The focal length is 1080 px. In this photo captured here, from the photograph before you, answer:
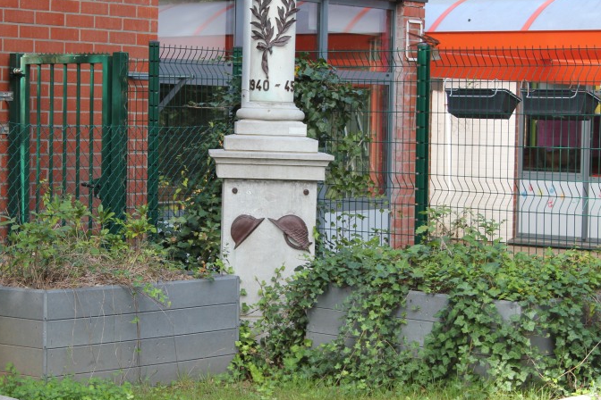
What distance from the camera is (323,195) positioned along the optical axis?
8.43 meters

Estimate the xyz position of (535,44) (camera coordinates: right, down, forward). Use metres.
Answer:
(3.27, -2.18, 14.99)

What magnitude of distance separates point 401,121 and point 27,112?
4126 millimetres

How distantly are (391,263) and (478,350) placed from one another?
0.89 metres

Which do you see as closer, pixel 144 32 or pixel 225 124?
pixel 225 124

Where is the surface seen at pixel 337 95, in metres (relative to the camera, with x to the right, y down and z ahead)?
(0.29, -0.82, 8.43)

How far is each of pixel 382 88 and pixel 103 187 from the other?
4.74 m

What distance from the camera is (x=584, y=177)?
528 inches

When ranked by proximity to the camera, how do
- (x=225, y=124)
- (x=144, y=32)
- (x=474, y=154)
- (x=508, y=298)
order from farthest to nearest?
1. (x=474, y=154)
2. (x=144, y=32)
3. (x=225, y=124)
4. (x=508, y=298)

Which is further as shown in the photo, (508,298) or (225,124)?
(225,124)

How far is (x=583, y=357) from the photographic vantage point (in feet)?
21.2

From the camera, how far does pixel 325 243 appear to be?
831 centimetres

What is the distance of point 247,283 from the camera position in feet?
24.7

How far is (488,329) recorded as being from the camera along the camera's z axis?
6527 millimetres

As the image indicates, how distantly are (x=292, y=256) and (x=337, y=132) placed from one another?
144 centimetres

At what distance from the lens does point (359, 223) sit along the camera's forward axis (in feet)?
32.9

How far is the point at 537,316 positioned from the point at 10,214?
4551mm

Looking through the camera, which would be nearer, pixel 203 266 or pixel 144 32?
pixel 203 266

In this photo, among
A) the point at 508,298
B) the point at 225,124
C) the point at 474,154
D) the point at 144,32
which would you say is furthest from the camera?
the point at 474,154

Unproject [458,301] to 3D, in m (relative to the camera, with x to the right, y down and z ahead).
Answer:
(0.96, 0.62, 6.61)

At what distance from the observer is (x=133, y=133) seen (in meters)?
9.18

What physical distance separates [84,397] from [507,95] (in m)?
5.06

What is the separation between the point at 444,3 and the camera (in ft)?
55.6
